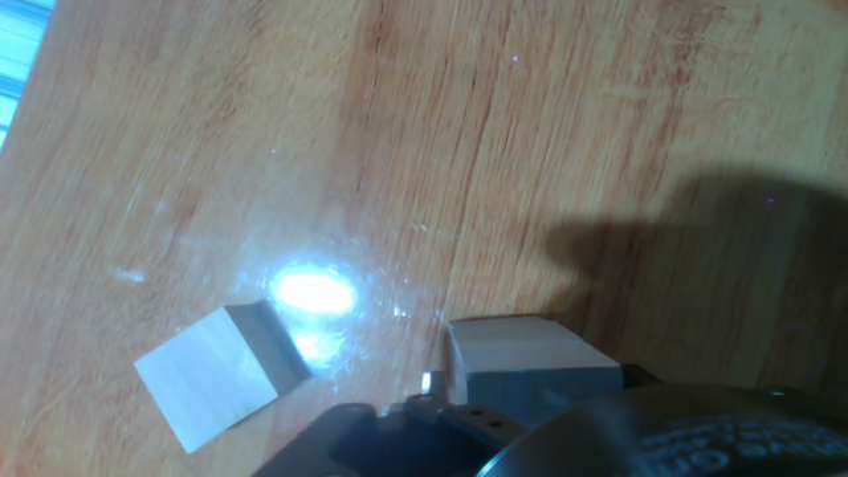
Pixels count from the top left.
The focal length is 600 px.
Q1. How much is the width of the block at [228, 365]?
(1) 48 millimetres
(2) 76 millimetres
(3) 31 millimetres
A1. 1

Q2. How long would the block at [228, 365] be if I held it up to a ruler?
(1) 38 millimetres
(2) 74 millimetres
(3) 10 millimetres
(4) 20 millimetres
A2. 2

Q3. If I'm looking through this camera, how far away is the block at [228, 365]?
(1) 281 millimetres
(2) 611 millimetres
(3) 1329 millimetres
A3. 1

